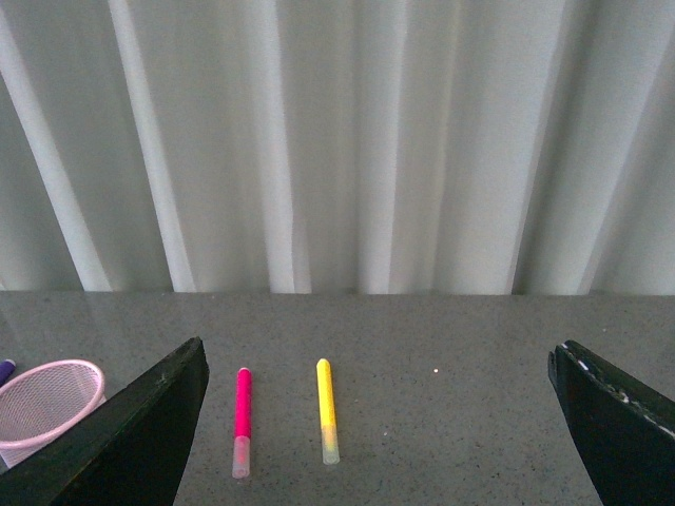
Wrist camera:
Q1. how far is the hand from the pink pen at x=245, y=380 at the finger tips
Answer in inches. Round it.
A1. The straight-line distance between the gripper tips and the pink pen at x=245, y=380 is 16 in.

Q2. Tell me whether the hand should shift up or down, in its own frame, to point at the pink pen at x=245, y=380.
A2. For pointing at the pink pen at x=245, y=380, the required vertical shift in the gripper's frame is down.

